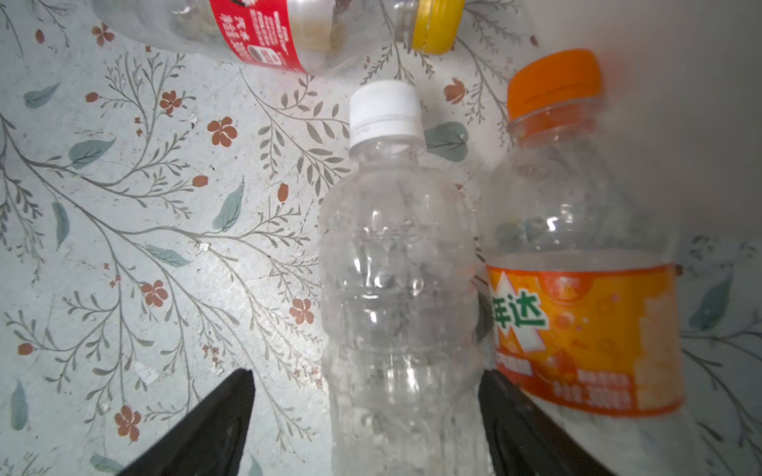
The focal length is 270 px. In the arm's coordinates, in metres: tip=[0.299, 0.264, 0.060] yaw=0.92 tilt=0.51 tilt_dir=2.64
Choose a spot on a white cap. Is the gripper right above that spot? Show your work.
White cap: pixel (385, 104)
Spot straight below the gripper: (364, 384)
Gap right in the picture ≈ 0.007 m
Gap up in the picture ≈ 0.096 m
Picture right, in the arm's axes = (cos(yaw), sin(yaw)) = (cos(0.92), sin(0.92)) = (0.606, 0.796)
Picture up, in the arm's axes = (-sin(yaw), cos(yaw)) = (-0.796, 0.606)
Move = gap right × picture right + gap up × picture up = 0.007 × (0.606, 0.796) + 0.096 × (-0.796, 0.606) = (-0.072, 0.064) m
Target = tip + move = (0.299, 0.264) + (-0.072, 0.064) = (0.227, 0.328) m
Distance to move = √((-0.072)² + 0.064²) = 0.096 m
Lined up (within 0.02 m)? 0.096 ≥ 0.02, so no
